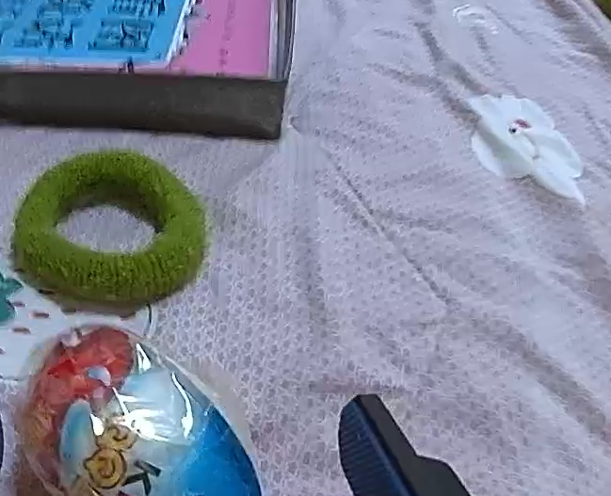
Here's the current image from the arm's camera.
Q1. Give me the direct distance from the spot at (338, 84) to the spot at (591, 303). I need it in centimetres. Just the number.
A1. 18.2

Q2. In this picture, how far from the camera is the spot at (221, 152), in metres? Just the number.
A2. 0.270

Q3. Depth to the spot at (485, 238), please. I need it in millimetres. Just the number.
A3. 246

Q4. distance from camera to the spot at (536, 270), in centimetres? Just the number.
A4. 23.5

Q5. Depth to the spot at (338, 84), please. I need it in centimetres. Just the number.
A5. 32.2

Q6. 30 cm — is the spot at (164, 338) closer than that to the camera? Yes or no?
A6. Yes.

